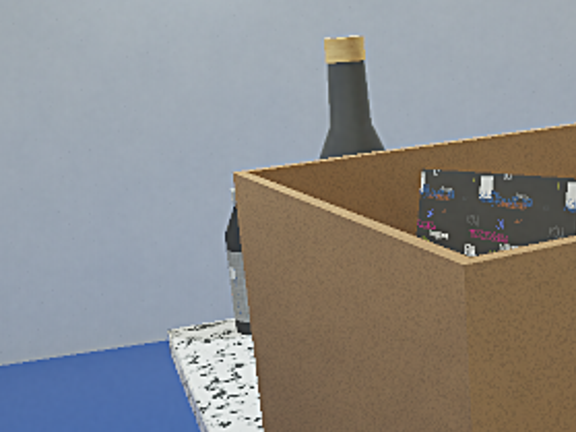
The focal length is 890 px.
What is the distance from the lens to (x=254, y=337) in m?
0.630

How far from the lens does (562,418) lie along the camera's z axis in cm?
36.6

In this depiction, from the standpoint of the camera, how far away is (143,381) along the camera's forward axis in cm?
276.7

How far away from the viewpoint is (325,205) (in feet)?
1.551

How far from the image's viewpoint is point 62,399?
269.1 cm
